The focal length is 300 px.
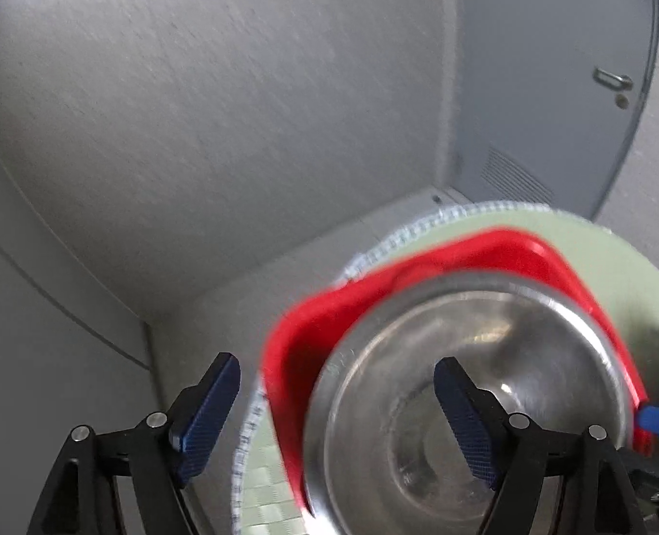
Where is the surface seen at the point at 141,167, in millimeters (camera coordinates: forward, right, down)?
(861, -664, -358)

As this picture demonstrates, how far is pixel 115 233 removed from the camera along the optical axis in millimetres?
974

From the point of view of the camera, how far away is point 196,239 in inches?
47.38

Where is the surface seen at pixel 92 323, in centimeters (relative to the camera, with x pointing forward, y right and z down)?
(98.1, -103.4, 23.6)

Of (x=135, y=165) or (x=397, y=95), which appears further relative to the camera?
(x=397, y=95)

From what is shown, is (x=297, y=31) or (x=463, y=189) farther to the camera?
(x=463, y=189)

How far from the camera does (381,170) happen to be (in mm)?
1387

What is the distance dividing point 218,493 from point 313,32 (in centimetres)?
177.4

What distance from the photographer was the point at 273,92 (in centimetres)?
90.7

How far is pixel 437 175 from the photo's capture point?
157.9 cm

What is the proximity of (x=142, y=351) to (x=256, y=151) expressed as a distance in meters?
1.118

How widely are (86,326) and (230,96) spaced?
1067mm

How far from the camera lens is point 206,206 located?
43.98 inches

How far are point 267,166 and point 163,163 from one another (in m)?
0.411

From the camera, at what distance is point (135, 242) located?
1.055m

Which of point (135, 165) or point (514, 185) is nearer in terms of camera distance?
point (135, 165)

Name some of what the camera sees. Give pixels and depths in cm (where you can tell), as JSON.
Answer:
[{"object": "steel bowl", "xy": [407, 401]}, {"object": "red square plate", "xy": [296, 353]}, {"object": "door", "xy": [552, 87], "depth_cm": 70.8}]

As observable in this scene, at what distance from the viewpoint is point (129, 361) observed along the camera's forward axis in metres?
1.127
